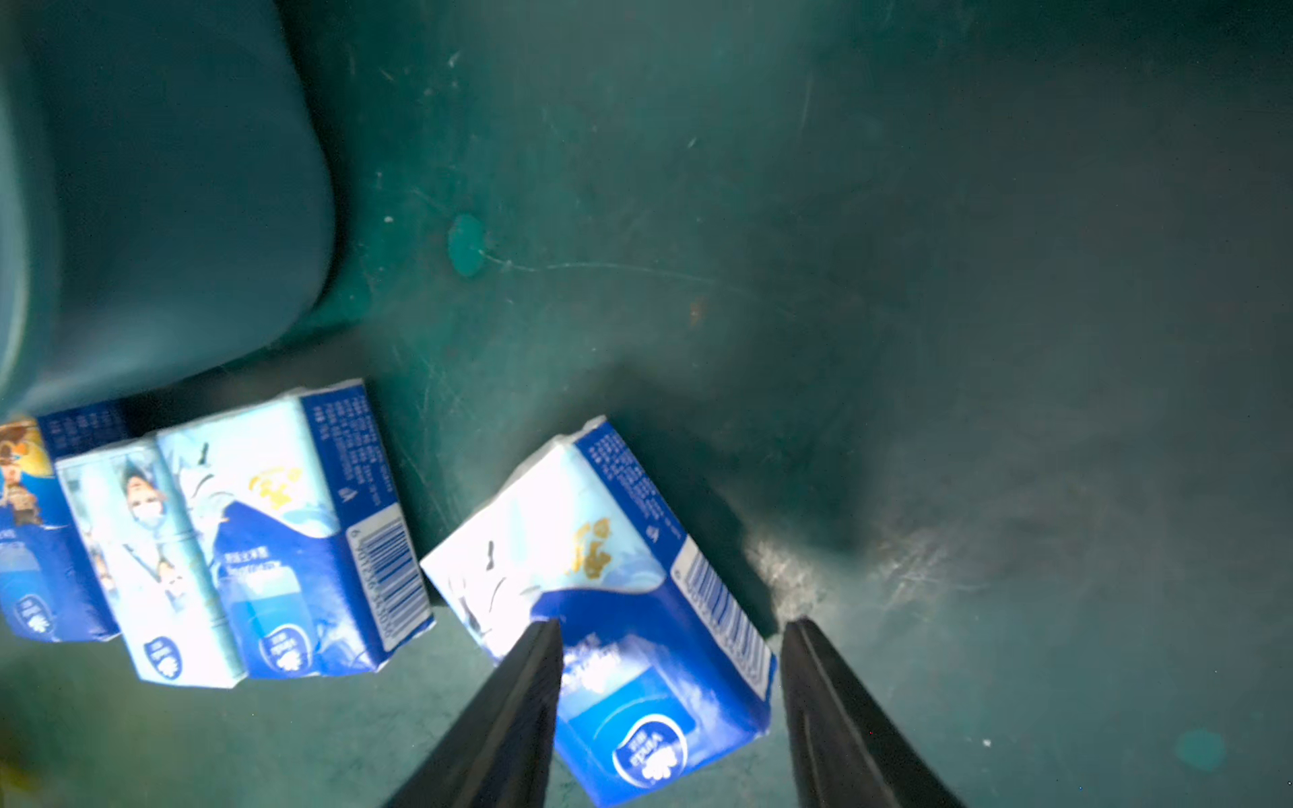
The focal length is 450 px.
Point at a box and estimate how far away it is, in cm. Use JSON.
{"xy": [123, 497], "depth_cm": 13.4}
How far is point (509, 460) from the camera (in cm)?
12.9
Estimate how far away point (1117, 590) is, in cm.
10.0
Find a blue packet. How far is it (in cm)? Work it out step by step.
Position in the image: (576, 548)
Opposite edges: (507, 483), (706, 764)
Size in pixels = sqrt((706 - 507)^2 + (764 - 483)^2) = 344 px
Actual size ≈ 7.3 cm
Depth = focal length * actual size / size in pixels = 450 * 7.3 / 344 = 9.5 cm
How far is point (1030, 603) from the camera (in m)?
0.10
